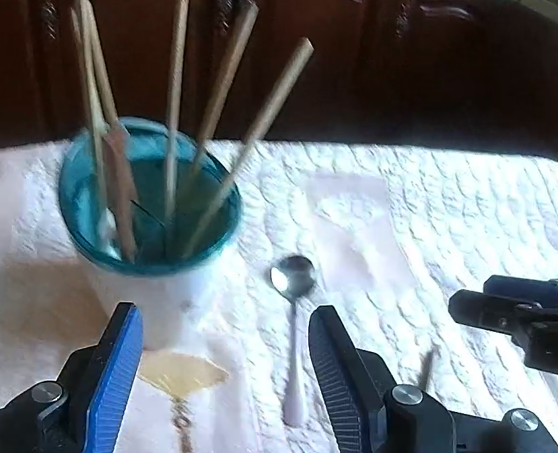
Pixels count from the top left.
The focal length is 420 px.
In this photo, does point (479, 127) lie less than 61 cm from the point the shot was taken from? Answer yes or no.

no

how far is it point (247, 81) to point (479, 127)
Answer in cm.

72.0 cm

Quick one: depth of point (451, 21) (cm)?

94.5 cm

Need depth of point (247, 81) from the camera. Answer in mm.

965 mm

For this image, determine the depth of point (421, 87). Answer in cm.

106.7 cm

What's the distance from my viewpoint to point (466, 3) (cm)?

91.4 cm

